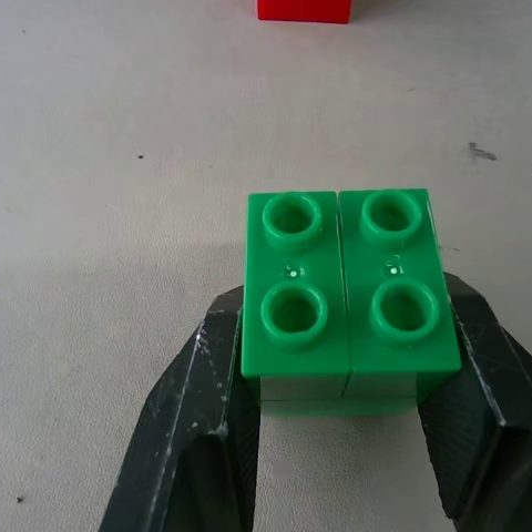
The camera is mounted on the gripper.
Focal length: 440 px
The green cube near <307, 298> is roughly 0.7 inches across.
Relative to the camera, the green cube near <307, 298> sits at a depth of 2.8 inches.
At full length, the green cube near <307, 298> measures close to 1.5 inches.
